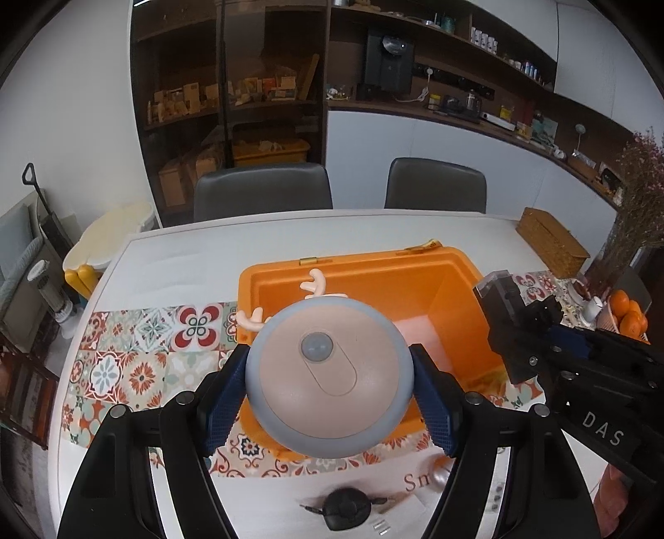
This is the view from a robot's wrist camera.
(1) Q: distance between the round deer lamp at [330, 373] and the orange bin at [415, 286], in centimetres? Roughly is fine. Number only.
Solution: 29
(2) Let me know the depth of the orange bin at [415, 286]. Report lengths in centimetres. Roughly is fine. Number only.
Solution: 35
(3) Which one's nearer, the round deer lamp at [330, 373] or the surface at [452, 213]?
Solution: round deer lamp at [330, 373]
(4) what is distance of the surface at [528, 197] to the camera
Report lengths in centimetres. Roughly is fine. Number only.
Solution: 131
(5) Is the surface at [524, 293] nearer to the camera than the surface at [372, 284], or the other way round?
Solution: surface at [372, 284]
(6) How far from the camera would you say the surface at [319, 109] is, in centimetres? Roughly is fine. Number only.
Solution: 91
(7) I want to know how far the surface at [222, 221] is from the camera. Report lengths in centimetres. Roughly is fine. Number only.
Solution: 62
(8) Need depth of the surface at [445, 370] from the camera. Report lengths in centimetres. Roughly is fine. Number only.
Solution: 34
